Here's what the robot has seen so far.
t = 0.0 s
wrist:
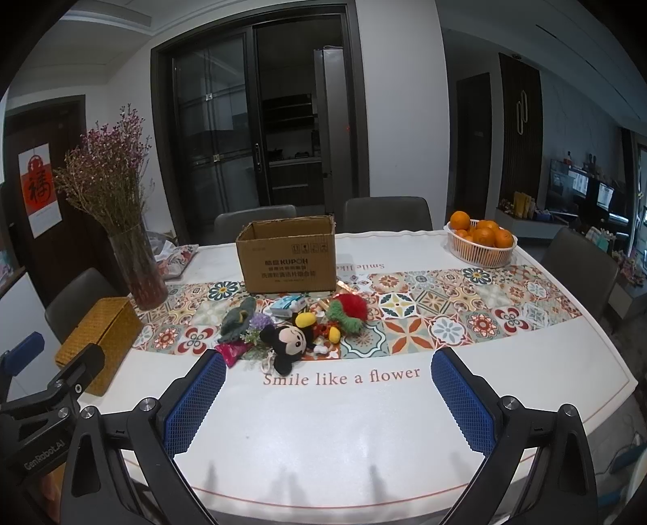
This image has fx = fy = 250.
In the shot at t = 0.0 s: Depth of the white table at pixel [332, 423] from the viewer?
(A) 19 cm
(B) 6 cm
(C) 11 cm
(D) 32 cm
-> D
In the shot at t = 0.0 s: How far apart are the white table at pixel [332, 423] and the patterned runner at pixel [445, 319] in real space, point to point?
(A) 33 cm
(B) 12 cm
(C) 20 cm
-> A
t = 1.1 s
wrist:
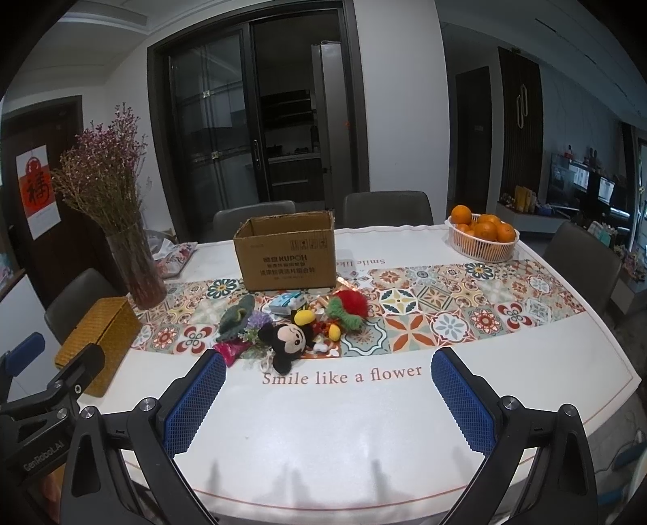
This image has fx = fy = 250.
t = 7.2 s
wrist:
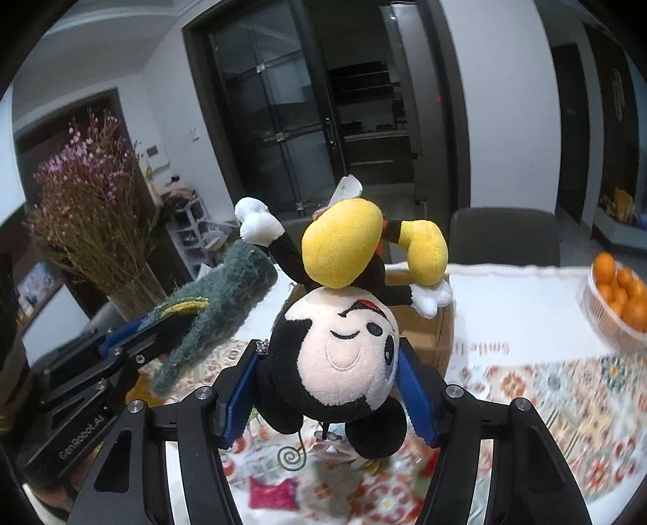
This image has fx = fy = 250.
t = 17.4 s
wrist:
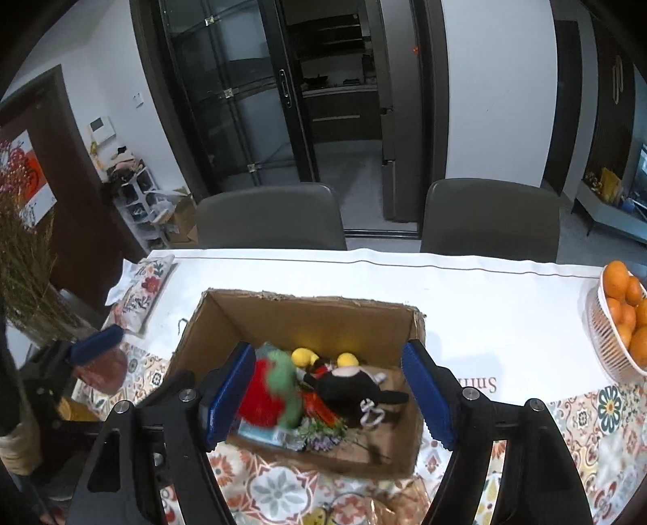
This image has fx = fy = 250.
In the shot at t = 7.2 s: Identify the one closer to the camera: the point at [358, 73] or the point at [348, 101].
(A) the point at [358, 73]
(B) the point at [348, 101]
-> A
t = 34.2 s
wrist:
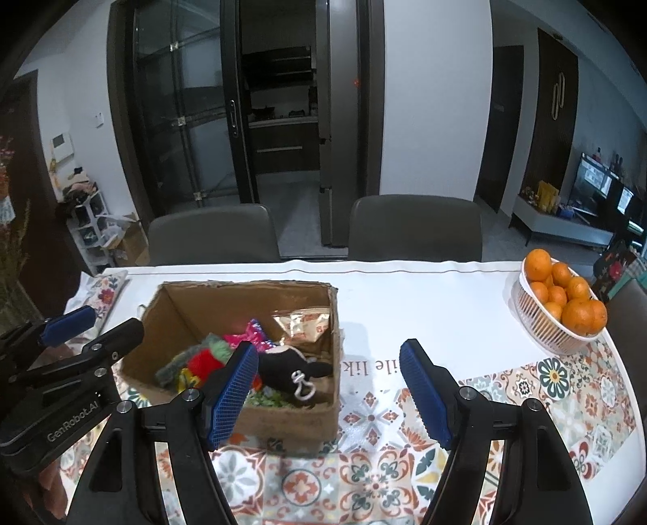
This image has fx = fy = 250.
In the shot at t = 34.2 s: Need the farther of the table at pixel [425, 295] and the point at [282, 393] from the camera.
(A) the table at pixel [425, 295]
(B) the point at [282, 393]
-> A
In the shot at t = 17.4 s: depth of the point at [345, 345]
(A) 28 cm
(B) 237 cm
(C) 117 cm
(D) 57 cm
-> A
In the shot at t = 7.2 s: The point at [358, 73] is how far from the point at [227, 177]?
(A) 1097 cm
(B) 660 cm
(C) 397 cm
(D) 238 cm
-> D
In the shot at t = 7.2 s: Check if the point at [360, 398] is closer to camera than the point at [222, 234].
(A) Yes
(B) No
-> A
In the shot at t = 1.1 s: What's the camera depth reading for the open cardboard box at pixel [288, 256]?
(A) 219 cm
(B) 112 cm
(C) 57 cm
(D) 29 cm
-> C
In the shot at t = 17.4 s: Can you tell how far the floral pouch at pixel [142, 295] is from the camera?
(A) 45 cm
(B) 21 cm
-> A
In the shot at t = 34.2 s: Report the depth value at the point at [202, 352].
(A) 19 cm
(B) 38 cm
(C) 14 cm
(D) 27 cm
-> D
